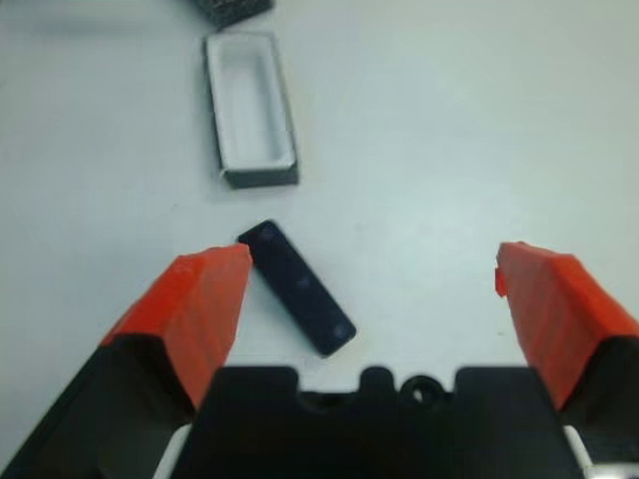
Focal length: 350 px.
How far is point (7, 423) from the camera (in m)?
0.169
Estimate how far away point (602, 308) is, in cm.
7.6
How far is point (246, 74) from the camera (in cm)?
22.2
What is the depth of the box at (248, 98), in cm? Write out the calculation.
Real size ≈ 10.3 cm
Opposite edges: (239, 32), (262, 185)
Apparent size = √((262 - 239)² + (185 - 32)²) = 155 px
Depth = focal length × real size / apparent size = 350 × 10.3 / 155 = 23.3 cm
